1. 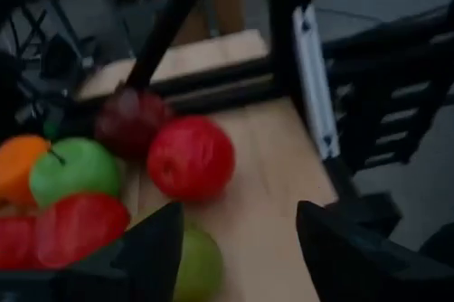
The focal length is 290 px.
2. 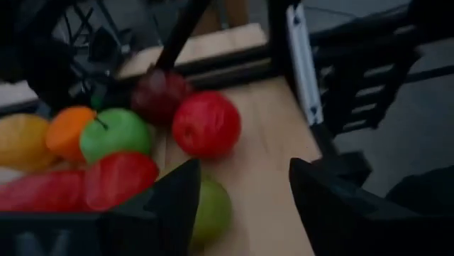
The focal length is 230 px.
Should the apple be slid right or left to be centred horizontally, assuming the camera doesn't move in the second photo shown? right
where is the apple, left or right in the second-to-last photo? left
